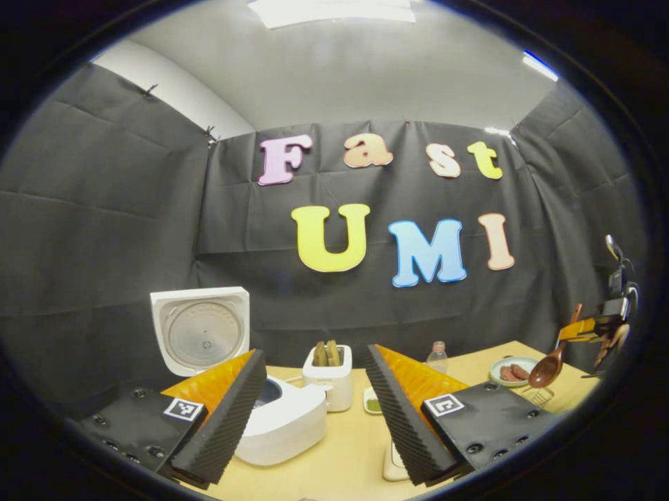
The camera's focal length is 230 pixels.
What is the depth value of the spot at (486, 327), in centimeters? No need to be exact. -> 74 cm
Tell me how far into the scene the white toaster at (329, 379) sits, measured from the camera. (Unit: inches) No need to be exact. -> 17 in
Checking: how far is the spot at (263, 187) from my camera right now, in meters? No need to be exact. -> 0.94 m
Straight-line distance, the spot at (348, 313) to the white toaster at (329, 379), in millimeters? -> 395 mm
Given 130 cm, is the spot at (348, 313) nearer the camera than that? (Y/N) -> Y
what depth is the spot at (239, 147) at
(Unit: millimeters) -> 1008 mm
